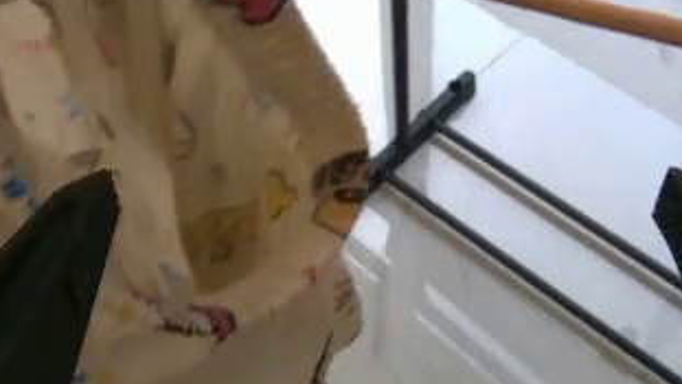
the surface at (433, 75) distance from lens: 1.235 metres
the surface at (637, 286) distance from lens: 1.038 metres
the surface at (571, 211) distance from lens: 1.089 metres
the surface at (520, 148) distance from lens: 1.148 metres
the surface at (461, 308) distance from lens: 1.065 metres
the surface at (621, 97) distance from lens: 1.159 metres
